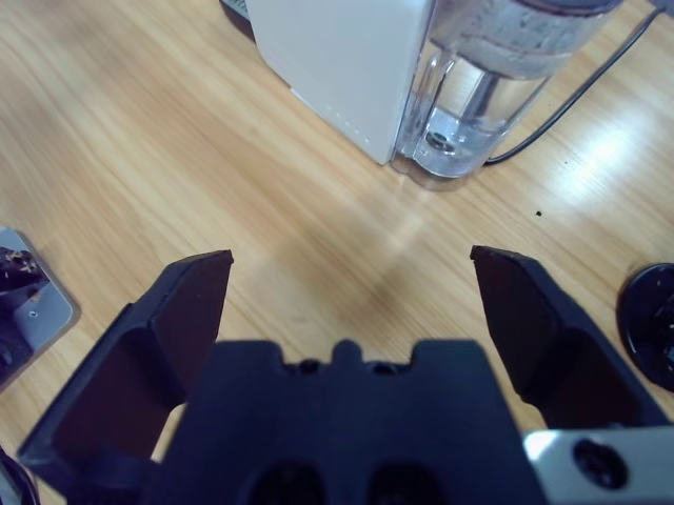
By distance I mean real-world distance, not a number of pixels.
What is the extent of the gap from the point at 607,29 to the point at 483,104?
1.048 feet

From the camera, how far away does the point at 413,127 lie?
234 millimetres

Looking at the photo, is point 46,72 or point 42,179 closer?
point 42,179

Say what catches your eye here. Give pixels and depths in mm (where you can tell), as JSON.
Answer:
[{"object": "machine", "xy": [337, 63], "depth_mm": 228}, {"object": "black cable", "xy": [574, 99]}, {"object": "clear water tank", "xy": [495, 63]}]

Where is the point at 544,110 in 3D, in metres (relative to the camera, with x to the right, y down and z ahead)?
(0.198, -0.156, 0.309)

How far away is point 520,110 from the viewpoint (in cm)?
19.5

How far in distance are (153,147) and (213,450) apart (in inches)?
12.63

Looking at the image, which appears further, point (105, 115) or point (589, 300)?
point (105, 115)

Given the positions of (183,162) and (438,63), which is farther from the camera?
(183,162)

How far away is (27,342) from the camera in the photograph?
0.23 m

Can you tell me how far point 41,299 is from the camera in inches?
9.49

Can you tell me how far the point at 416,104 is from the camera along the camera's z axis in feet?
0.70

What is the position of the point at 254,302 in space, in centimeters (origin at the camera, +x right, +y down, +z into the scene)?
(-7.4, 2.9, 25.4)

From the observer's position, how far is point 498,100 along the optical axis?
0.18m

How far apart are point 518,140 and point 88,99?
1.376 feet

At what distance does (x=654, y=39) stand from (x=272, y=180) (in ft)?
1.55

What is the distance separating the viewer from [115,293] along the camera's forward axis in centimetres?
25.2

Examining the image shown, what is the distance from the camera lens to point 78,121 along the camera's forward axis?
0.29 metres
